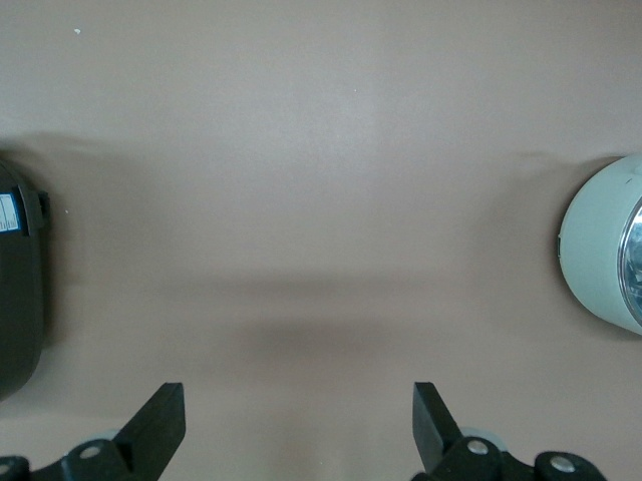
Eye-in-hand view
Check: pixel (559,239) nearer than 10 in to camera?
no
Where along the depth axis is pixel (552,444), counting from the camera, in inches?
That's 23.8 in.
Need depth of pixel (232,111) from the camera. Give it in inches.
21.1 in, roughly.
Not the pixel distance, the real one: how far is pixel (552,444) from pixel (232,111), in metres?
Around 0.699 m.
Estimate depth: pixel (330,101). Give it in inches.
Estimated at 21.0 in.
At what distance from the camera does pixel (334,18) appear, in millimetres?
About 519 mm from the camera.
